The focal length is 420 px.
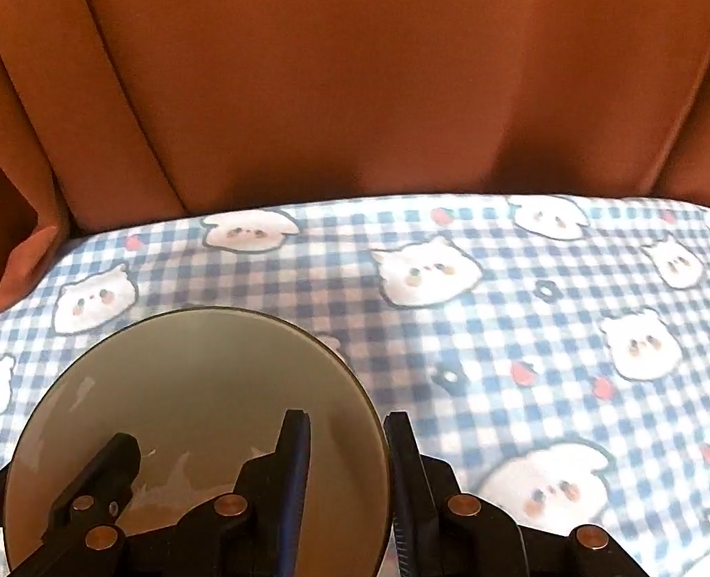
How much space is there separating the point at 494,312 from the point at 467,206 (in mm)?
139

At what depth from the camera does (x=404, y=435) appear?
10.1 cm

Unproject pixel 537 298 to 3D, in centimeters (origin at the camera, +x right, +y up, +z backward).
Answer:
(17.3, -0.7, -37.5)

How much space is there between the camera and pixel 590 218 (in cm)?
45.1

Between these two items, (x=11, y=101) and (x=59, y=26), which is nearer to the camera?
(x=59, y=26)

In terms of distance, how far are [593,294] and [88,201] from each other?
0.535 metres

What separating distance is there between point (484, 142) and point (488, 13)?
0.148m

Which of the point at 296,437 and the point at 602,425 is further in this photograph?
the point at 602,425

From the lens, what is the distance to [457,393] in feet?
1.030

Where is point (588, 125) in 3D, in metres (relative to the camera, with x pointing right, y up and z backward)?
(0.257, 0.185, -0.391)

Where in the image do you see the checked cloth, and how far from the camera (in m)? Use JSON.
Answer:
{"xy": [586, 342], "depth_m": 0.343}

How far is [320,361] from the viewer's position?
12.2 cm

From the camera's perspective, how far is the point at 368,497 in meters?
0.098

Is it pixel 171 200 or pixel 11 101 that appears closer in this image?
pixel 11 101

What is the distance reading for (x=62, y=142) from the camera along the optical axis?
306 millimetres

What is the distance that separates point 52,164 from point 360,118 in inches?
11.99

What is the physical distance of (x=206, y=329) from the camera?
13.5cm

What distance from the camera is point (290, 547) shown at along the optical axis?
0.072m
